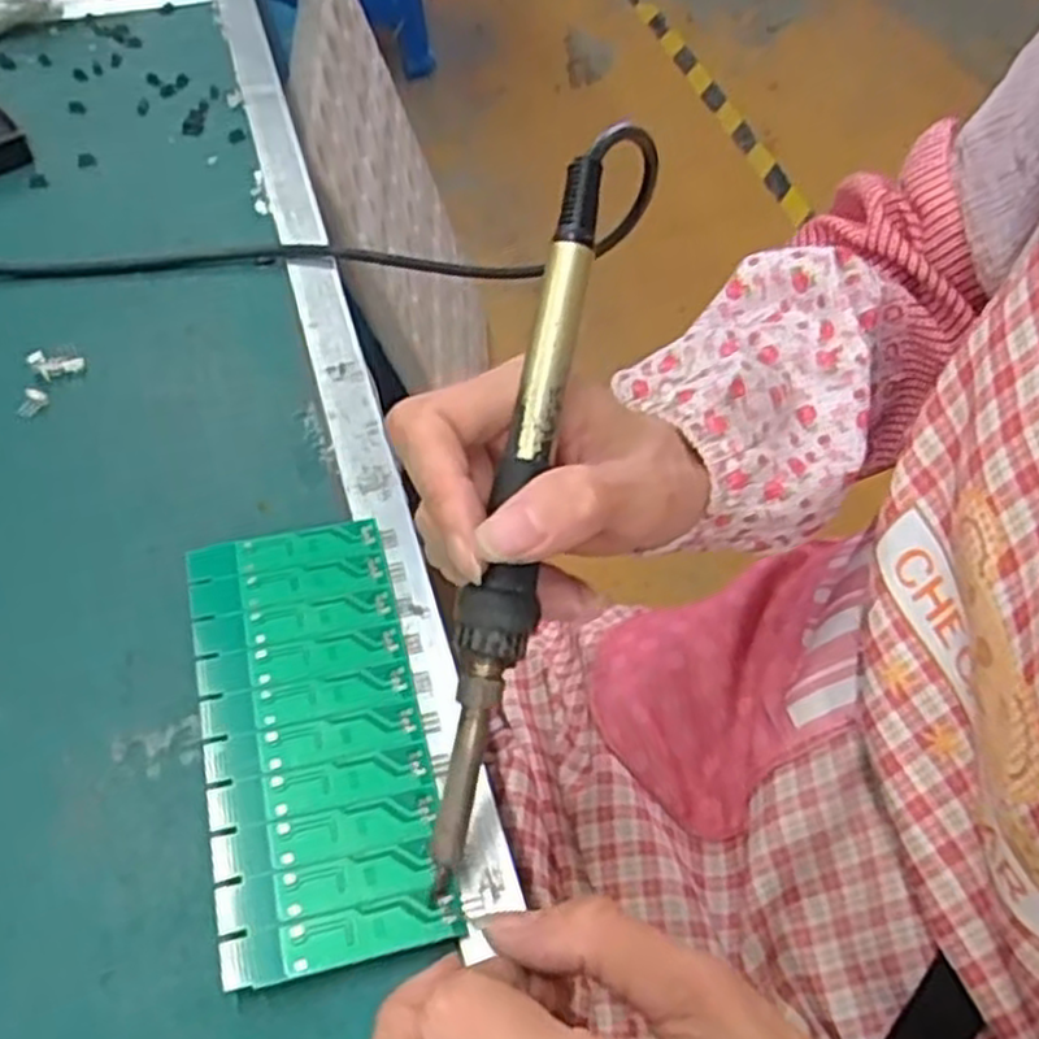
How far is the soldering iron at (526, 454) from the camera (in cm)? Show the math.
Edge pixels: (629, 125), (433, 896)
True size across the line of sight ≈ 21.6 cm
Apparent size = sqrt((629 - 433)^2 + (896 - 125)^2) = 796 px
Focal length ≈ 980 px
Depth = focal length * true size / apparent size = 980 * 21.6 / 796 = 26.6 cm
